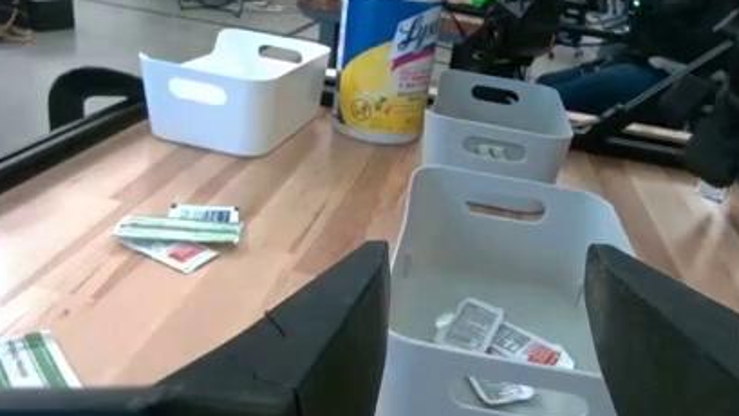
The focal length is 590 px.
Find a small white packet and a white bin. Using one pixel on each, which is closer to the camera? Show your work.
Small white packet: pixel (181, 254), depth ≈ 43.0 cm
White bin: pixel (233, 98), depth ≈ 58.4 cm
Compare the depths: 43.0 < 58.4
Closer to the camera: small white packet
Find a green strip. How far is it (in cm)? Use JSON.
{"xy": [33, 340], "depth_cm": 32.4}
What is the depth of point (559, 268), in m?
0.44
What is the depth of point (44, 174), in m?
0.51
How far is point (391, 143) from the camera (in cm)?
71.5
